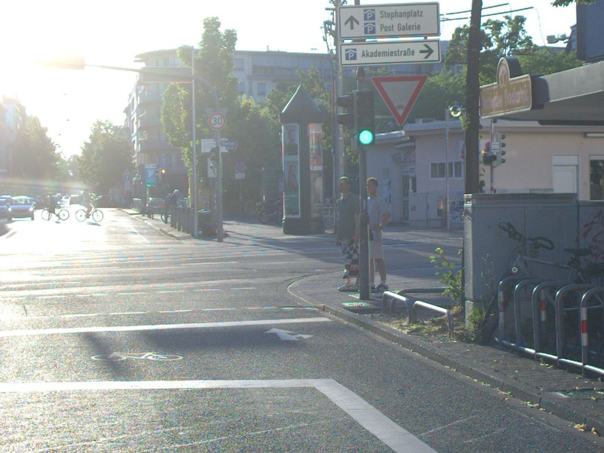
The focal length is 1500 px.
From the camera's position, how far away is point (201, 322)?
18.6 metres

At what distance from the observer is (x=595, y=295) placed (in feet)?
43.0

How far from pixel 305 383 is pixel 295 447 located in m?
3.28

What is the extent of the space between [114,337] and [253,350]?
6.35 feet

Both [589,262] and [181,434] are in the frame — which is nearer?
[181,434]

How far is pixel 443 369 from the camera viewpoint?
45.1ft

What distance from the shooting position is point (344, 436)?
9790mm

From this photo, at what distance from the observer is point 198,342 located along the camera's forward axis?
16.1 m

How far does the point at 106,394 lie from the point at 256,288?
13743 mm

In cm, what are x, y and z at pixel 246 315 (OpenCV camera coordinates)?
(-75, 118, 2003)

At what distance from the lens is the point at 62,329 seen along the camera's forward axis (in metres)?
17.6

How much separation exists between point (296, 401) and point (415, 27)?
11255 mm

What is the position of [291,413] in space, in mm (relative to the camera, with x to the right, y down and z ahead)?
(-78, 1345, 10872)

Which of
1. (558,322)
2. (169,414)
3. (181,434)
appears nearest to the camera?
(181,434)

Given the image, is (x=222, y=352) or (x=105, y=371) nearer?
(x=105, y=371)

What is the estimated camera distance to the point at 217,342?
53.1 ft

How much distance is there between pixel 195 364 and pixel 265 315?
19.9 ft

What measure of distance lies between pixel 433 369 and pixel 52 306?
9294 mm

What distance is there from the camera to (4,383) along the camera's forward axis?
41.4 feet

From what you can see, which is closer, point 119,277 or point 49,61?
point 119,277

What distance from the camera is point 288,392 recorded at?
1197 cm

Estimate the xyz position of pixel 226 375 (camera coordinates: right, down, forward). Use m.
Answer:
(-0.66, 1.29, 13.15)

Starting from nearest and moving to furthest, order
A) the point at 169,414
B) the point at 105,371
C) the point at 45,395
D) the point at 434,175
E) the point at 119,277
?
1. the point at 169,414
2. the point at 45,395
3. the point at 105,371
4. the point at 119,277
5. the point at 434,175
